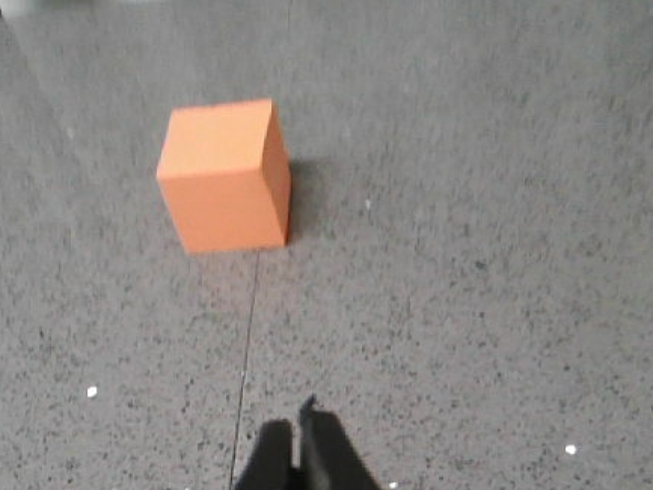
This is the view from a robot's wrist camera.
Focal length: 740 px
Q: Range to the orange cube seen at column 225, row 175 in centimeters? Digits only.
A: 39.1
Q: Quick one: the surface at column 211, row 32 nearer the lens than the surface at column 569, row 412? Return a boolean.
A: false
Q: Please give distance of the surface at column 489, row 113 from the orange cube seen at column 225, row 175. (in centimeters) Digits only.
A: 19.2
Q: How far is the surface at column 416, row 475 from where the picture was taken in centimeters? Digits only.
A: 32.4
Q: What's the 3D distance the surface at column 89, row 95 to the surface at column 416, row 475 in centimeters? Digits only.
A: 39.7
